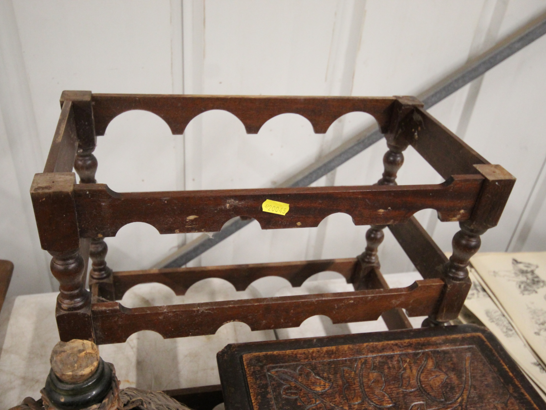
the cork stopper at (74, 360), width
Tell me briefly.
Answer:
I'd estimate 0.037 metres.
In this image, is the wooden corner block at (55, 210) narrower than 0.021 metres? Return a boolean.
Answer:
False
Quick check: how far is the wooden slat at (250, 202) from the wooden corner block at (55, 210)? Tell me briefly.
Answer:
Around 0.180 metres.
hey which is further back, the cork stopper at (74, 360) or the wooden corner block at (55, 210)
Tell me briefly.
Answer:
The wooden corner block sits farther back.
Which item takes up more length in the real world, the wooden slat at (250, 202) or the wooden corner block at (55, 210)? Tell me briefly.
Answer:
It's the wooden slat.
